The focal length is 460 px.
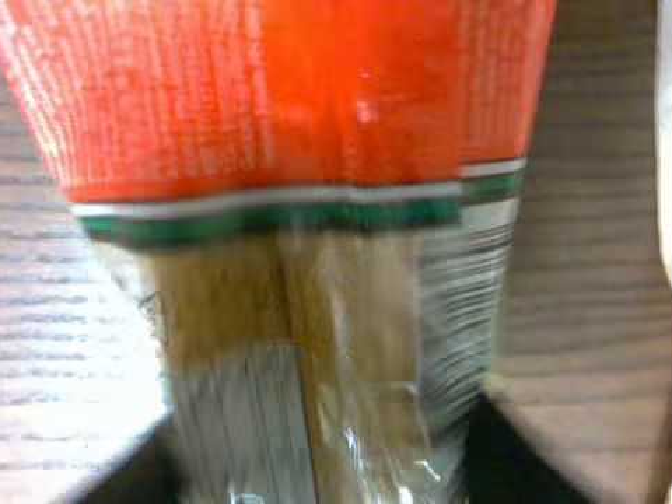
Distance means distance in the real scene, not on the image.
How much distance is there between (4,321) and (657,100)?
0.496ft

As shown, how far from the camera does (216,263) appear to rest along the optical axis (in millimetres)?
97

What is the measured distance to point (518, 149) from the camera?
93 mm

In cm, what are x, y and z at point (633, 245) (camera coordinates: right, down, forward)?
(6.8, -0.1, 10.1)

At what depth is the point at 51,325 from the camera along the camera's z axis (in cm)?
10.7

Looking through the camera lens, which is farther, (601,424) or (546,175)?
(601,424)

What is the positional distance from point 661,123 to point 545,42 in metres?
0.03

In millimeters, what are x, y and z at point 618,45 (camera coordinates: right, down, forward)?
(56, -41, 87)

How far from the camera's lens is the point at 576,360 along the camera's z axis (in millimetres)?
111

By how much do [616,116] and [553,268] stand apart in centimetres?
3.5

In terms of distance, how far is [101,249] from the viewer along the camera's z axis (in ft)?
0.33

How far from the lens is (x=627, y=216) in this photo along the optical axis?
9.9cm

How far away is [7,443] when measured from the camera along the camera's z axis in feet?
0.39

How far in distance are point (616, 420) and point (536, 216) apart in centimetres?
6.3

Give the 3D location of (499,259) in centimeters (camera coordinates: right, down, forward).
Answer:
(3.7, 0.2, 10.1)

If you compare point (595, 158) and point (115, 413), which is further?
point (115, 413)

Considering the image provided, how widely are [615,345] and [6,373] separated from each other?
148 millimetres

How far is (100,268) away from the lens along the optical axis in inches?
4.04

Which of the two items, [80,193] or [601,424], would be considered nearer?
[80,193]

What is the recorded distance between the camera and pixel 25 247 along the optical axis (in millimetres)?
101

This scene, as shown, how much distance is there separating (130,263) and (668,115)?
0.12 metres
